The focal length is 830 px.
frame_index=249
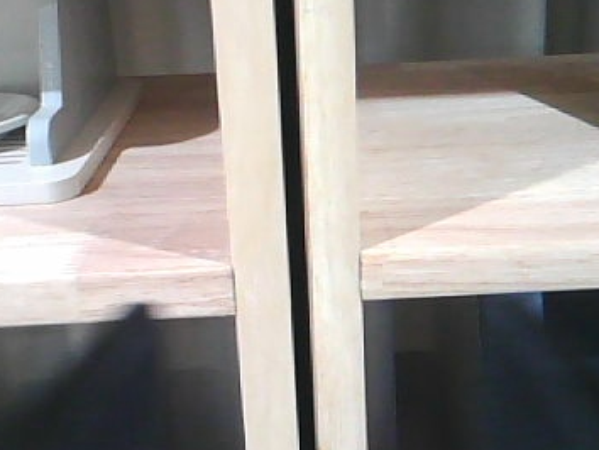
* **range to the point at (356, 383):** 28.8cm
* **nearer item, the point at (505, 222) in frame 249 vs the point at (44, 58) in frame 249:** the point at (505, 222) in frame 249
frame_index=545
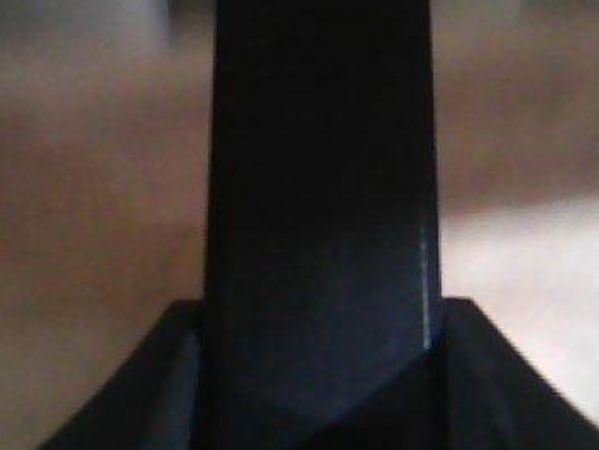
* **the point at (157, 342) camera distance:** 10.6cm
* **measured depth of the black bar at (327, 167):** 11.3cm
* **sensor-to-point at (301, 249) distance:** 11.0cm
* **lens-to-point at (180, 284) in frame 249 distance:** 26.6cm
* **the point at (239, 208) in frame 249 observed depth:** 25.5cm
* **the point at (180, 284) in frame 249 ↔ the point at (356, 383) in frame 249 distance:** 7.0cm
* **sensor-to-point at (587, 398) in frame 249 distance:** 9.0cm
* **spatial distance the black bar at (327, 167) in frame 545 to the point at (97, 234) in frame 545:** 15.1cm
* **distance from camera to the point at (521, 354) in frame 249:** 10.1cm
